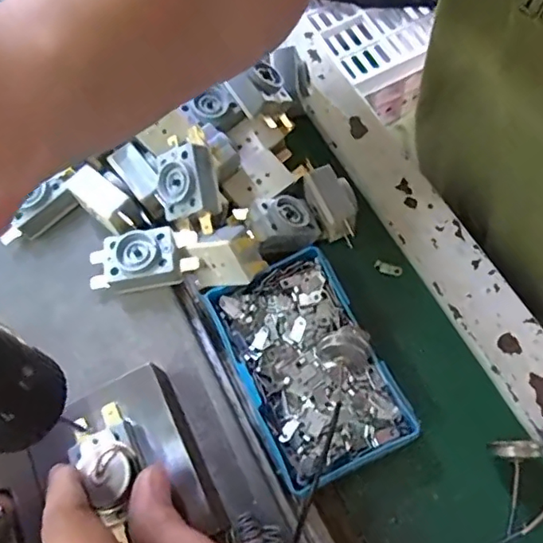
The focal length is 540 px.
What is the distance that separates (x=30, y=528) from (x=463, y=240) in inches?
10.45

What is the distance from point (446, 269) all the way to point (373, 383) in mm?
83

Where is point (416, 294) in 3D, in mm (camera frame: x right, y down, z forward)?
(85, 13, 317)

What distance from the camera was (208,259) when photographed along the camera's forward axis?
0.948ft

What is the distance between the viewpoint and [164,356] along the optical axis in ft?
0.928

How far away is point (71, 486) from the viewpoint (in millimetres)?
212

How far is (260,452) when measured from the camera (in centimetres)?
27.0

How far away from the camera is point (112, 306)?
29.3 centimetres

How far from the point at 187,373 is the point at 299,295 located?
7.4cm

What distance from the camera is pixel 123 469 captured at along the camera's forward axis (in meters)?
0.223

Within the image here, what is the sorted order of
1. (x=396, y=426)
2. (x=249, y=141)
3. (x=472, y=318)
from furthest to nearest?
(x=249, y=141), (x=472, y=318), (x=396, y=426)

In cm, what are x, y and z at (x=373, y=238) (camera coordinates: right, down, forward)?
(6.1, -2.0, 32.5)

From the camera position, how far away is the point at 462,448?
11.02 inches

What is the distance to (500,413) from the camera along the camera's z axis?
28.3 cm

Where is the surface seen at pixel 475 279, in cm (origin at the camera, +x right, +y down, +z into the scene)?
(11.8, 0.4, 31.2)

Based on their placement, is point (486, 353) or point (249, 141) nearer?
point (486, 353)

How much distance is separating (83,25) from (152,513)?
17.2 centimetres

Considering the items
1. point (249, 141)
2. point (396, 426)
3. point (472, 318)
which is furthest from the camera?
point (249, 141)

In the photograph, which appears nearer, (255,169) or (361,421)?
(361,421)

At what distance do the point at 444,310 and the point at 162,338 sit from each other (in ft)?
0.520

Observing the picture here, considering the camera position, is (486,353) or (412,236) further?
(412,236)

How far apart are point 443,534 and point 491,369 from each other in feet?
0.287

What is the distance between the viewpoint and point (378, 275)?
322mm
